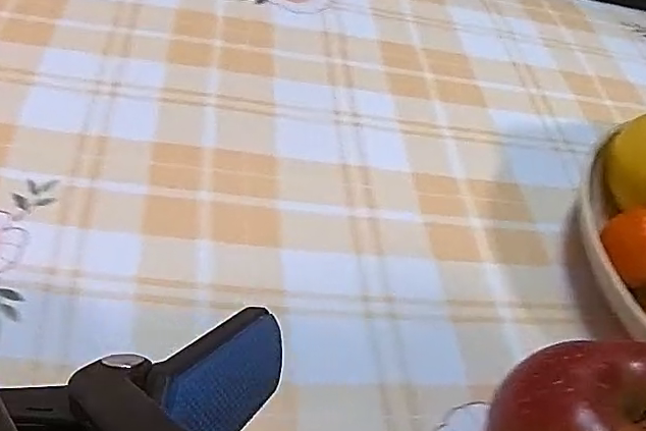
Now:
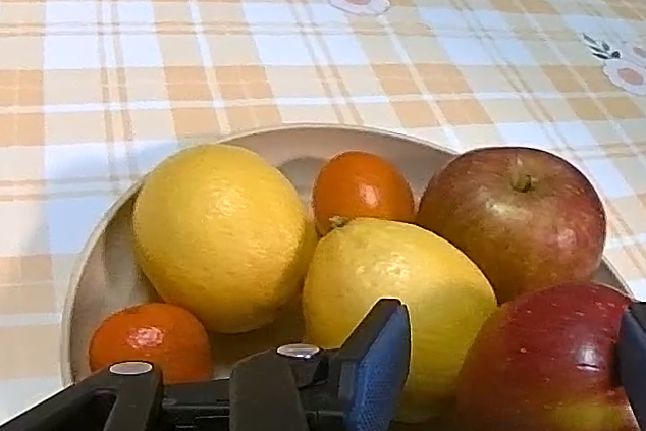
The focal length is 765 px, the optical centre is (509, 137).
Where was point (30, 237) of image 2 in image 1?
[500, 170]
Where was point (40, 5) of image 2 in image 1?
[443, 7]
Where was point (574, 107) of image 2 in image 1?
out of view
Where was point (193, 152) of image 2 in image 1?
out of view
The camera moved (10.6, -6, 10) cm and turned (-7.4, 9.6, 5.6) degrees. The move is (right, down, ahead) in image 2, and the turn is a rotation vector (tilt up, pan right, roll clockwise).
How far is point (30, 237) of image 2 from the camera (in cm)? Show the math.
Match in image 1: (500, 170)
Lens distortion: too large to triangulate
Depth ≈ 22.5 cm
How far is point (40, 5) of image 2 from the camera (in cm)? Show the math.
Match in image 1: (443, 7)
Lens distortion: too large to triangulate
Depth ≈ 31.4 cm
